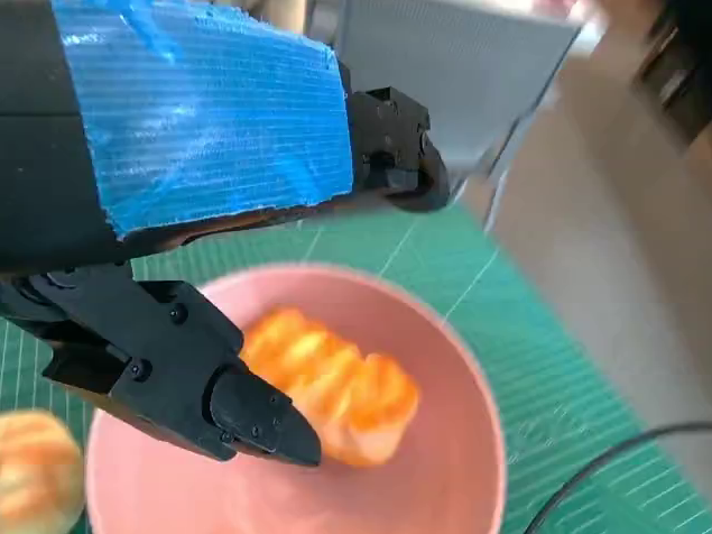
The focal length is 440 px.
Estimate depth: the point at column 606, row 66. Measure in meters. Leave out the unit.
2.784

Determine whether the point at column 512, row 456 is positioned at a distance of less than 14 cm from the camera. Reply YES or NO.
NO

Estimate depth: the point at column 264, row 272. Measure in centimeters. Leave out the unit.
27.3

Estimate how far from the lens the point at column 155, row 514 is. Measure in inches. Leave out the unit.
7.8

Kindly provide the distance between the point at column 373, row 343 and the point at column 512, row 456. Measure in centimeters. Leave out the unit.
13.0

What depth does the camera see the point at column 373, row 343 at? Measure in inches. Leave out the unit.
11.6

